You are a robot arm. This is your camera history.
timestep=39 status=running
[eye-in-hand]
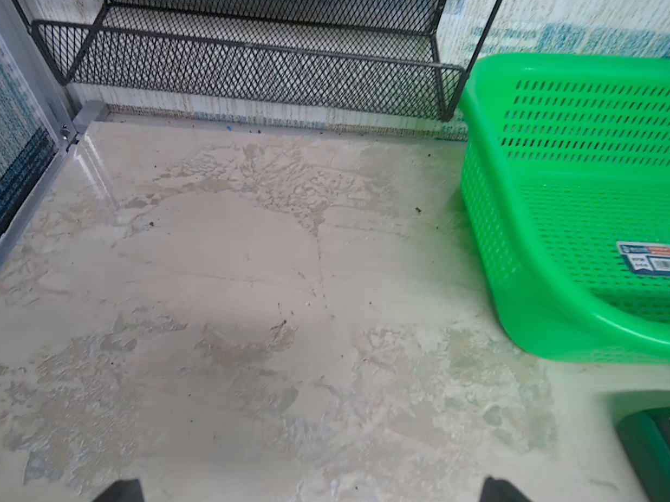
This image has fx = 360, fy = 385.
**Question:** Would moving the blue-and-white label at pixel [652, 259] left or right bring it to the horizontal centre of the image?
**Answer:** left

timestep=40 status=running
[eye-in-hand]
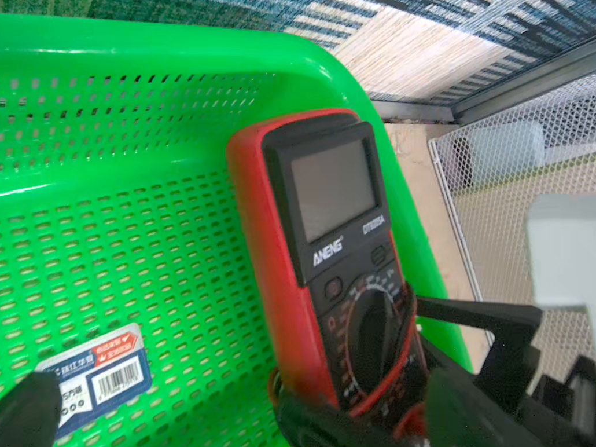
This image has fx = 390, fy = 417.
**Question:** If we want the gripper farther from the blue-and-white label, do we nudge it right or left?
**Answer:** right

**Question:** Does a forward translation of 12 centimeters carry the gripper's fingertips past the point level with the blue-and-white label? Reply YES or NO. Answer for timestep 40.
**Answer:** YES

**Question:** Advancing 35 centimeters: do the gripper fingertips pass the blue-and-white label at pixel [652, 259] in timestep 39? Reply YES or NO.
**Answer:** YES

